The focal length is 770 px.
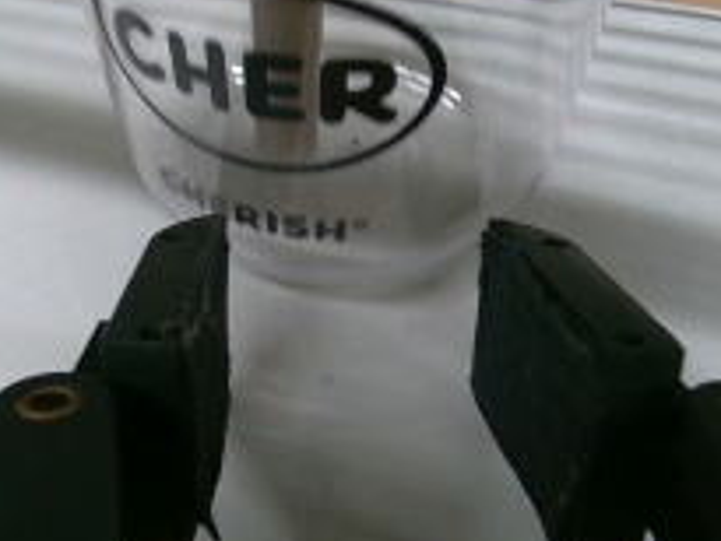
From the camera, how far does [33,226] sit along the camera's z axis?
13.0 cm

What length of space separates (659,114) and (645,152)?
0.44 inches

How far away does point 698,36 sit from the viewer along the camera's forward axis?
0.537ft

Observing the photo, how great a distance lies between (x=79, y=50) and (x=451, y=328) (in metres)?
0.098

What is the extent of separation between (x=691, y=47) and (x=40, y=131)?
0.132m

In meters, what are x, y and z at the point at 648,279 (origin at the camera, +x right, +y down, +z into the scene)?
(0.046, 0.001, 0.128)

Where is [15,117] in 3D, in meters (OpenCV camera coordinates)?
(-0.068, -0.030, 0.145)

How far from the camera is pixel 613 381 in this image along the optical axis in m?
0.069

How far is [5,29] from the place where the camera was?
15.9cm

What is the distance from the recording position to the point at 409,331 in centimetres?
12.1

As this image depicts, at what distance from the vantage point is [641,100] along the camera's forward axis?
15.2 centimetres

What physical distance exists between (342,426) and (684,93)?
0.316 feet

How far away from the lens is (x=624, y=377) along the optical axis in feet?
0.225

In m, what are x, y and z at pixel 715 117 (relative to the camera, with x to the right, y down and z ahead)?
(0.066, -0.029, 0.150)

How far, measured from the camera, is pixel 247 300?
0.122m

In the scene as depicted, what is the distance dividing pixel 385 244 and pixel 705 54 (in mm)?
89

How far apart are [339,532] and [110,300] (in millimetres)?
52

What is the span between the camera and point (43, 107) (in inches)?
5.77
